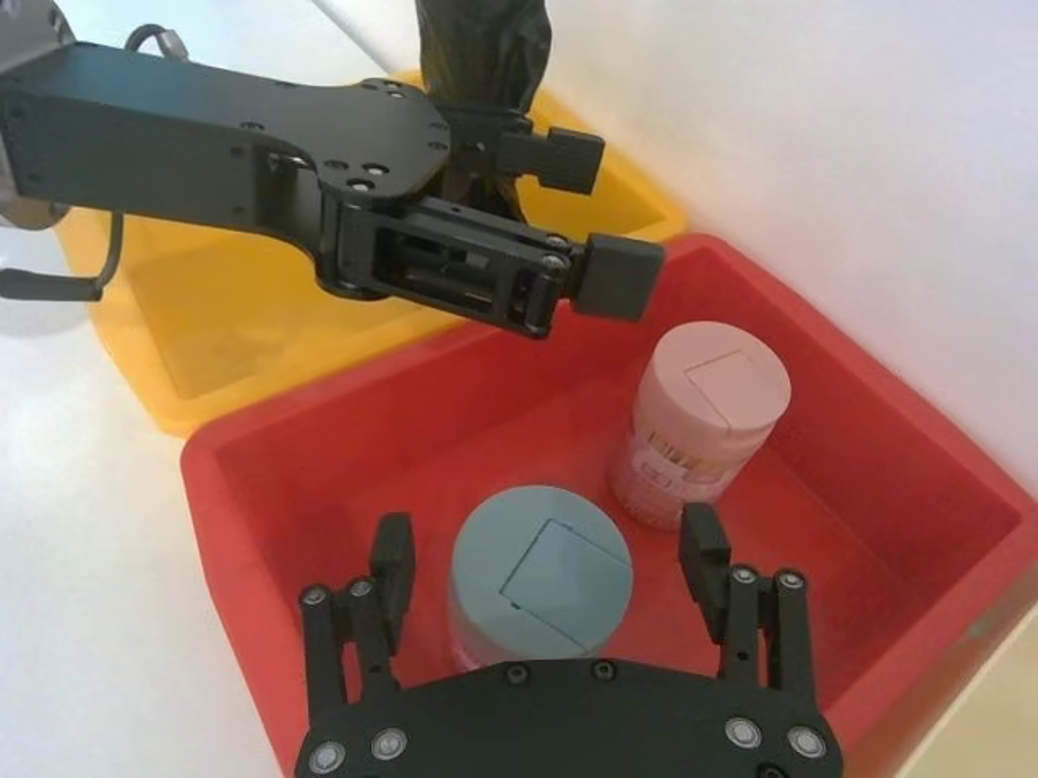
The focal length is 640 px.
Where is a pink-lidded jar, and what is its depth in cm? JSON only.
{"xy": [706, 397], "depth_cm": 21.7}
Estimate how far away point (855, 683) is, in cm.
17.6
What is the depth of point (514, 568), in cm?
16.9
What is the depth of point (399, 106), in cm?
17.3
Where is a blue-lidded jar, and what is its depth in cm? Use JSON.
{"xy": [539, 566], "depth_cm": 17.0}
